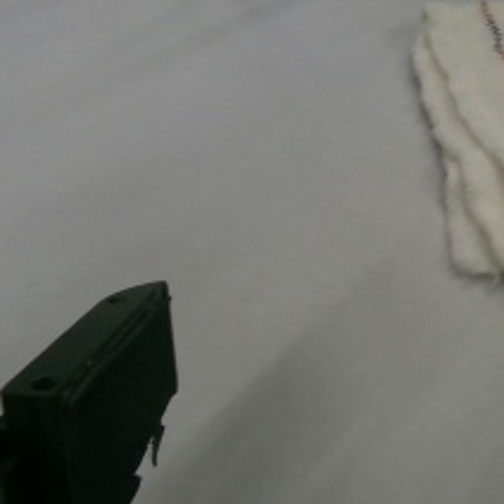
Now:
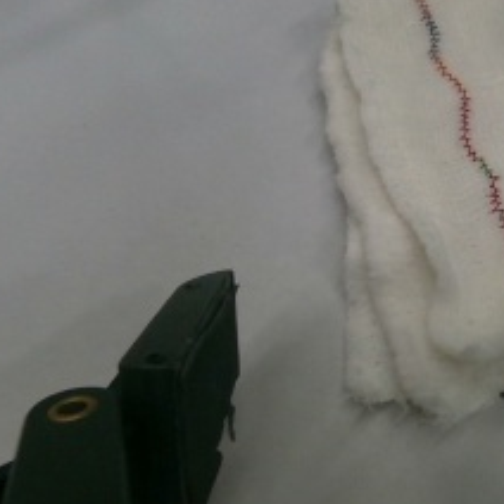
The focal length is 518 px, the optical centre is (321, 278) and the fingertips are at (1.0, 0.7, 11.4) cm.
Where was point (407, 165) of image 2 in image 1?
[487, 119]
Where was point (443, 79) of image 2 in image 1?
out of view
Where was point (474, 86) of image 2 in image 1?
out of view
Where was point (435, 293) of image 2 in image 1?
out of view
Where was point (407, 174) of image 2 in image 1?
[488, 125]
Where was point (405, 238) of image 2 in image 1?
[490, 165]
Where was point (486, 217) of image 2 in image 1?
out of view
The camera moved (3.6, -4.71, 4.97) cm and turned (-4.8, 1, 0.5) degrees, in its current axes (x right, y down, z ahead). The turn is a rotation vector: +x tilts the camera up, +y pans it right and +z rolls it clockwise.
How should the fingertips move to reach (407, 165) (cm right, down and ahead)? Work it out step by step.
Match in image 1: (487, 119)
Lens distortion: small
Without the rotation = (487, 119) rotated by (4.8, -1, -0.5) degrees = (480, 70)
Shift in y = 70 − 165 = -95 px
Pixels from centre = 70 − 278 = -208 px
Depth = (focal length × move down − pixels from centre × move ahead) / shift = (518 × (-4.71) − (-208) × 4.97) / (-95) = (-2439.78 − (-1033.76)) / (-95) = -1406.02 / (-95) = 14.8 cm
Right of the camera = (x − centre x) × depth / focal length = (407 − 321) × 14.8 / 518 = 2.5 cm
Down from the camera = (y − centre y) × depth / focal length = (165 − 278) × 14.8 / 518 = -3.2 cm
Offset = (right, down, depth) − fingertips = (2.5, -3.2, 14.8) − (1.0, 0.7, 11.4) = (1.5, -3.9, 3.4) cm
If I closed now, would that point be between the fingertips? no
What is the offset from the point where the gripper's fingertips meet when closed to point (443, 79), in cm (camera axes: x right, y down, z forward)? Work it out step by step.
Match in image 1: out of view, so can't triangulate
Estimated depth ≈ 16.0 cm
Right of the camera = (x − centre x) × depth / focal length = (443 − 321) × 16.0 / 518 = 3.8 cm
Down from the camera = (y − centre y) × depth / focal length = (79 − 278) × 16.0 / 518 = -6.1 cm
Offset = (right, down, depth) − fingertips = (3.8, -6.1, 16.0) − (1.0, 0.7, 11.4) = (2.8, -6.8, 4.6) cm
If I closed now, would that point be between the fingertips? no
